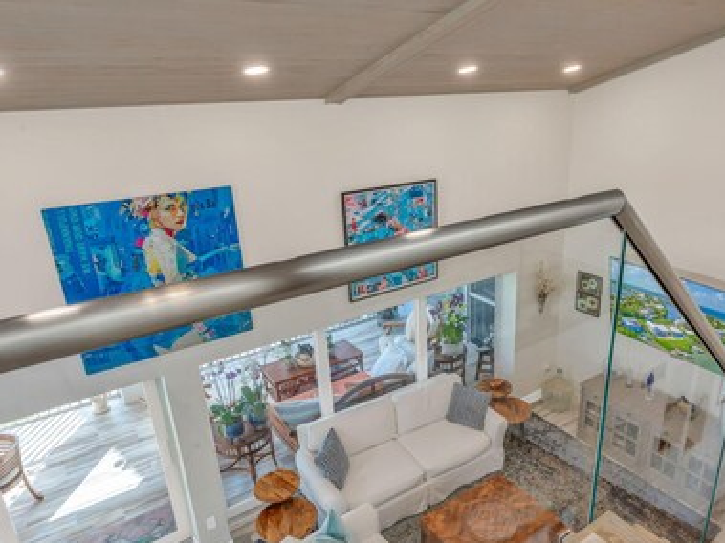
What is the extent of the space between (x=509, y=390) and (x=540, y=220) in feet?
14.8

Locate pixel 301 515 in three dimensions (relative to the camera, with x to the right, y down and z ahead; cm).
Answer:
(-36, 152, 349)

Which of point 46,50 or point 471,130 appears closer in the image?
point 46,50

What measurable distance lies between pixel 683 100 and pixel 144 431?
6172 mm

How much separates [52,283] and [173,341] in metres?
0.86

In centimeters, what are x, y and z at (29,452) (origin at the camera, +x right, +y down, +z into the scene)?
(-300, 167, 554)

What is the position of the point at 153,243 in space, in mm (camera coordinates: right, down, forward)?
(-1441, -191, 4177)

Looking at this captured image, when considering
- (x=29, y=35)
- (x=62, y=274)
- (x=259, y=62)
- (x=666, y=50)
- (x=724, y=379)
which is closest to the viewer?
(x=724, y=379)

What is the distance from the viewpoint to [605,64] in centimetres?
485

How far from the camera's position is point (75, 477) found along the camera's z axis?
5.43m

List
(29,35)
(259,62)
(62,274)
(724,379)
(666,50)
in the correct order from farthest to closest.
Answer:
(666,50) → (62,274) → (259,62) → (29,35) → (724,379)

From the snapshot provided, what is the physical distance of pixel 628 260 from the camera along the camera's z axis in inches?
51.7

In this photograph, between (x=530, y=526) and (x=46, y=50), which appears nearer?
(x=46, y=50)

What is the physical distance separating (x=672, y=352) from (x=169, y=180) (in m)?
3.45

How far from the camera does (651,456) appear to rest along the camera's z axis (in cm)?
256

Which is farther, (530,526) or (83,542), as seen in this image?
(83,542)

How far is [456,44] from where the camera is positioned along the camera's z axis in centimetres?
344

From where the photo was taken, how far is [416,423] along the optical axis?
544cm

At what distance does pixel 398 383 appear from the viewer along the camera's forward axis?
5931 mm

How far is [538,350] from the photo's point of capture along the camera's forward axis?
319cm

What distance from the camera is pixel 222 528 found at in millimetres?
4882

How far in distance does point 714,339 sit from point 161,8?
243 centimetres

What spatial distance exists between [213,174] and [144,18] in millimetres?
1872
